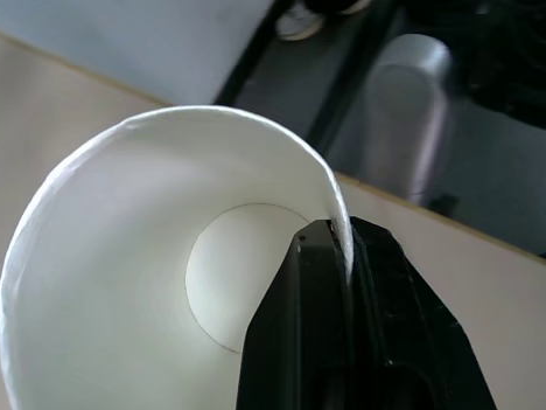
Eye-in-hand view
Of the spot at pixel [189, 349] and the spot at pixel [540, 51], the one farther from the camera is the spot at pixel [540, 51].
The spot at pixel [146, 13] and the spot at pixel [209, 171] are 86.1 centimetres apart.
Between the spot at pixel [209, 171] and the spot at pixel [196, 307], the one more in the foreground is the spot at pixel [209, 171].
